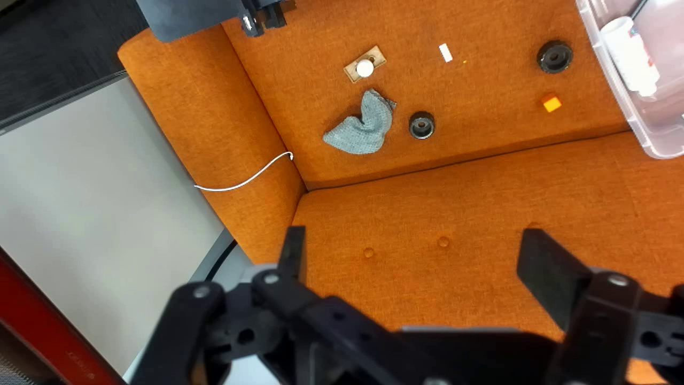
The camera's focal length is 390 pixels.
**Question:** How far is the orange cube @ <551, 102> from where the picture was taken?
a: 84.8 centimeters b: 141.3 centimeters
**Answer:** a

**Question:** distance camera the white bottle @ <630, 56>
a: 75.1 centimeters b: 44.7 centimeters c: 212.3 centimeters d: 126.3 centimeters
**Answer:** a

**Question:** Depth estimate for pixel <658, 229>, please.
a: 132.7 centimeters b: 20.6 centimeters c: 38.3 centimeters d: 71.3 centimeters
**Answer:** d

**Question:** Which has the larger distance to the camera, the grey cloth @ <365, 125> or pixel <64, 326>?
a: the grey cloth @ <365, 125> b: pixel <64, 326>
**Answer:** a

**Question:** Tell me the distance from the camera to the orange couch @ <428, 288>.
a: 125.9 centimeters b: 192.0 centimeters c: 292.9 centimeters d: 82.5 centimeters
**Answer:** d

